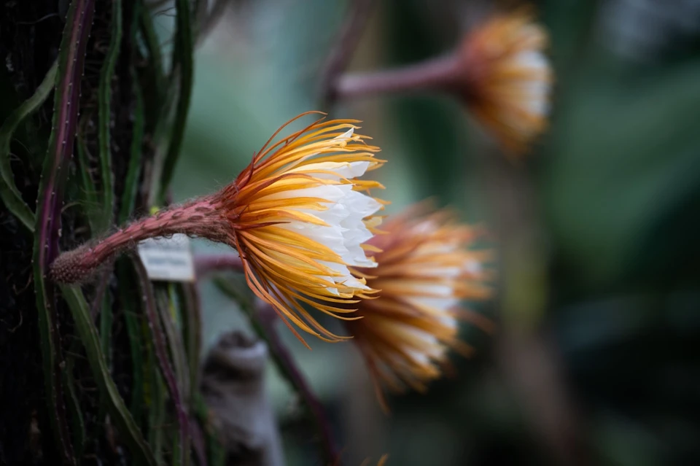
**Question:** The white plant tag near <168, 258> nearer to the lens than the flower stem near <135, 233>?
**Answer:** no

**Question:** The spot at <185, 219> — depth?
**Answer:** 63 cm

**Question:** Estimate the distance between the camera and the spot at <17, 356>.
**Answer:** 68 cm

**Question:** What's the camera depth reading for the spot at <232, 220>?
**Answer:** 62 cm

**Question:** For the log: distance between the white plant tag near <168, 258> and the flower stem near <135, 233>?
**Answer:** 13 cm

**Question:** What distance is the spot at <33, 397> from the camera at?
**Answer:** 69 cm

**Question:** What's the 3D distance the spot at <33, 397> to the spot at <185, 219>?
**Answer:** 18 cm

